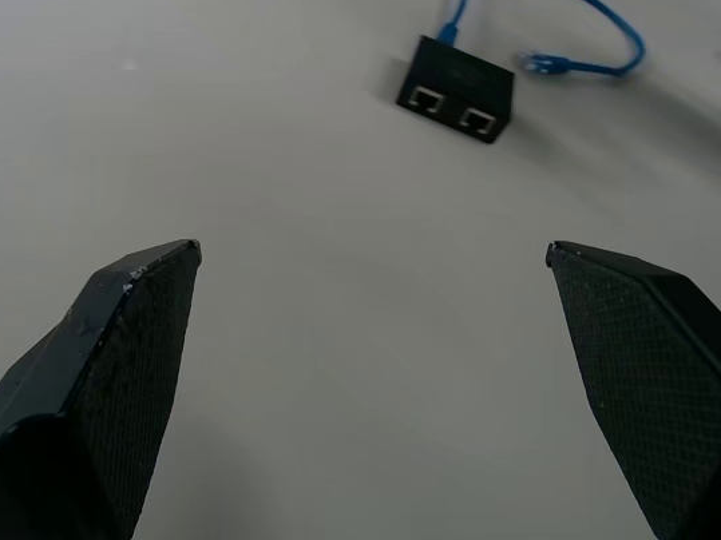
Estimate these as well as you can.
Question: I'm wondering whether the small black box at x=451, y=86 is less wide than 0.081 m. Write 1 for yes and 0 for no.
Answer: 1

